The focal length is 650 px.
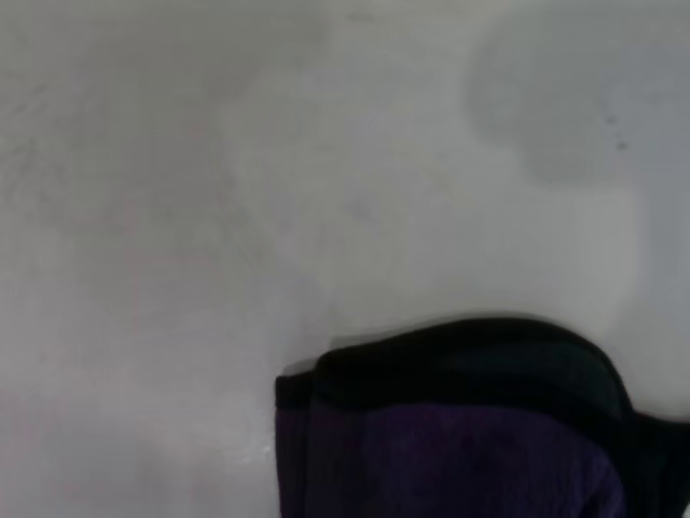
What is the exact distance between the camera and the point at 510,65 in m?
0.191

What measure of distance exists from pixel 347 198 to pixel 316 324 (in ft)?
0.129

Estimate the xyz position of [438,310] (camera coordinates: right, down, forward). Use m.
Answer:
(0.026, 0.015, 0.198)

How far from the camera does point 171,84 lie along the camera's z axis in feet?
0.620

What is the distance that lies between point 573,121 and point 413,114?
0.153 ft

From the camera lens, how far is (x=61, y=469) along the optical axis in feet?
0.660

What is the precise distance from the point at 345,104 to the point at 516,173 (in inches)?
2.15

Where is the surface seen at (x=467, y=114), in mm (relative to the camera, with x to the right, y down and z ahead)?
(34, -43, 192)

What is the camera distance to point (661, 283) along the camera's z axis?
0.650 feet

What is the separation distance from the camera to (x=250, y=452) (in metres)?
0.202

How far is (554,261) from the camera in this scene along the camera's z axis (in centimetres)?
19.7

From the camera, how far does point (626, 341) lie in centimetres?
20.1

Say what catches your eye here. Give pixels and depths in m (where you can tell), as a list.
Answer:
- rag (453, 453)
- bare table (217, 194): 0.192 m

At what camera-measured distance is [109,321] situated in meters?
0.195

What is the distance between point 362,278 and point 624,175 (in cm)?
8.3
